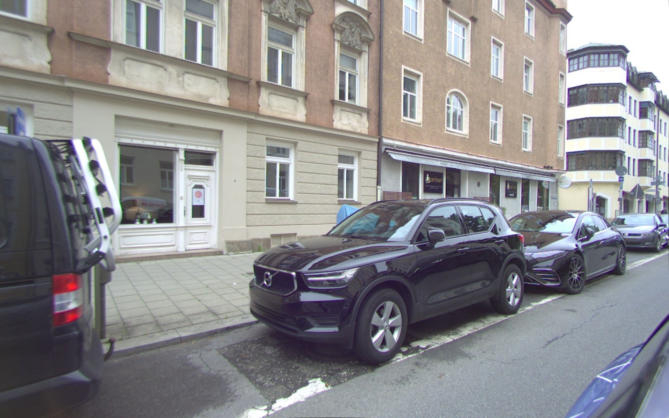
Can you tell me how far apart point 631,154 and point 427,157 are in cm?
3619

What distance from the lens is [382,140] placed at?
42.9ft

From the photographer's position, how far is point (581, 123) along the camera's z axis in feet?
124

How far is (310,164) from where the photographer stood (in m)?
11.1

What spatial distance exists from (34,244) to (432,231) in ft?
11.1

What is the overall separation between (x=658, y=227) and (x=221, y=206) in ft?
50.8

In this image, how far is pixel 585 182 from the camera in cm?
3465

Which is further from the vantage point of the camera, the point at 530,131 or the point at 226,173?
the point at 530,131

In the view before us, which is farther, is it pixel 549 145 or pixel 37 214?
pixel 549 145

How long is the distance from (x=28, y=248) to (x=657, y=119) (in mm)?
56038

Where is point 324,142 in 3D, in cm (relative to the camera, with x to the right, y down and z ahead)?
(-17, -199, 1139)

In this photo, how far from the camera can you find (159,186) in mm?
13388

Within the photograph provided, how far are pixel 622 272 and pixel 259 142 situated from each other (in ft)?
32.0

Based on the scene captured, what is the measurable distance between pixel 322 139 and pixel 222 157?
11.3 ft

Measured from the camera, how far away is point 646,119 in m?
39.2

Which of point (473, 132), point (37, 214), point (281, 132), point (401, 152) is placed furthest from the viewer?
point (473, 132)

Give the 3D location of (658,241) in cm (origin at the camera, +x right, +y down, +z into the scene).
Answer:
(1188, 126, 1250)

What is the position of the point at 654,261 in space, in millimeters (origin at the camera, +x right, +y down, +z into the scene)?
(9407, 1583, 10038)

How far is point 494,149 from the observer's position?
18361mm

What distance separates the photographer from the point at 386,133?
13.3 m

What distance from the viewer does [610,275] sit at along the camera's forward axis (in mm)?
7964

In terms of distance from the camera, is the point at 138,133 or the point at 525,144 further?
the point at 525,144

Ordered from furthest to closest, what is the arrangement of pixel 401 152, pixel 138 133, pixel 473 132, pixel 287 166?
pixel 473 132, pixel 401 152, pixel 287 166, pixel 138 133
